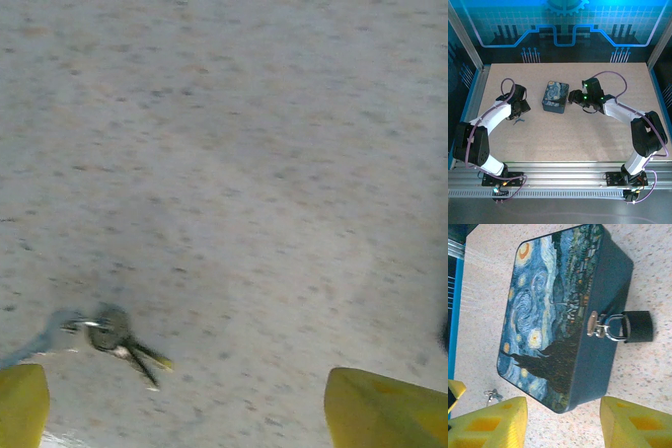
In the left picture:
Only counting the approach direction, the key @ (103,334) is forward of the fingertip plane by 61 mm.
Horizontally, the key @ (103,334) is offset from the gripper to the left.
